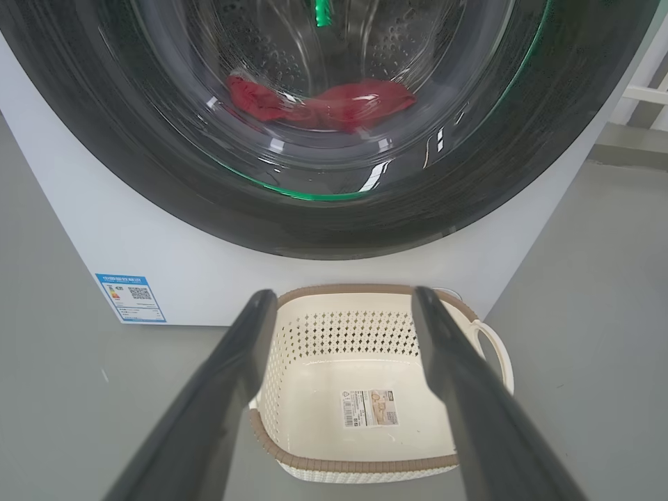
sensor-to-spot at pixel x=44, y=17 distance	0.257m.
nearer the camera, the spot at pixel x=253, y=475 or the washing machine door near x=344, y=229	The washing machine door near x=344, y=229.
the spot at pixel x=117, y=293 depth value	0.510m.
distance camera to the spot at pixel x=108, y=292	0.508m.
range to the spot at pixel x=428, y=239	0.377m.
